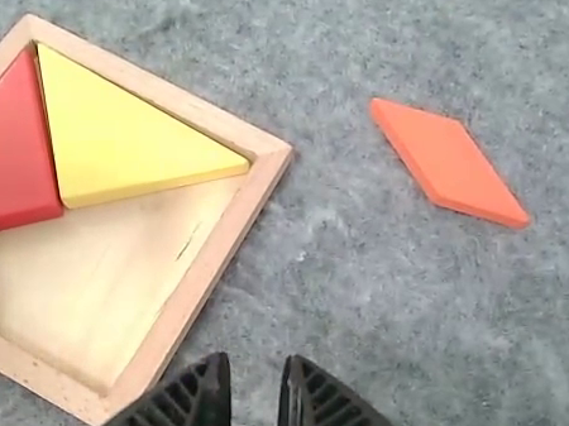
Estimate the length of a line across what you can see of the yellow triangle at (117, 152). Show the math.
Real span ≈ 4.5 cm
Endpoints: (88, 205), (145, 103)
Span in pixels = sqrt((145 - 88)^2 + (205 - 103)^2) = 117 px
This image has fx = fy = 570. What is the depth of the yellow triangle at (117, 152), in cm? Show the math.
Distance = focal length * real span / span in pixels = 570 * 4.5 / 117 = 21.9 cm
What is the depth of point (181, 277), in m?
0.206
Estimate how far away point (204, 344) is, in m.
0.202
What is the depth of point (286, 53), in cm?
24.1
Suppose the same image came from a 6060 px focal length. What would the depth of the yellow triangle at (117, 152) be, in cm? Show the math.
Distance = focal length * real span / span in pixels = 6060 * 4.5 / 117 = 233.1 cm
